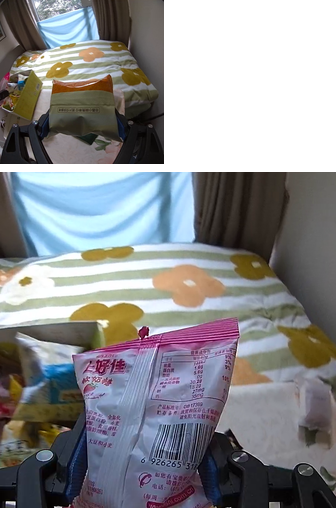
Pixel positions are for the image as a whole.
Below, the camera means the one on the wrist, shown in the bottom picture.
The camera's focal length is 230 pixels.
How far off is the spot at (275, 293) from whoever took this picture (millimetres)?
The spot at (275, 293) sits about 978 millimetres away.
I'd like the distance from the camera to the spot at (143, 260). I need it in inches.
That's 43.3 inches.
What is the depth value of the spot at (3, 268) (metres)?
It's 1.058 metres away.
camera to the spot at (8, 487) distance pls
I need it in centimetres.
I'd say 5.2 centimetres.
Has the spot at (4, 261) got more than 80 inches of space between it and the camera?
no
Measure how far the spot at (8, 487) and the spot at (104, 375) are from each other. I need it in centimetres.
They're about 6.2 centimetres apart.
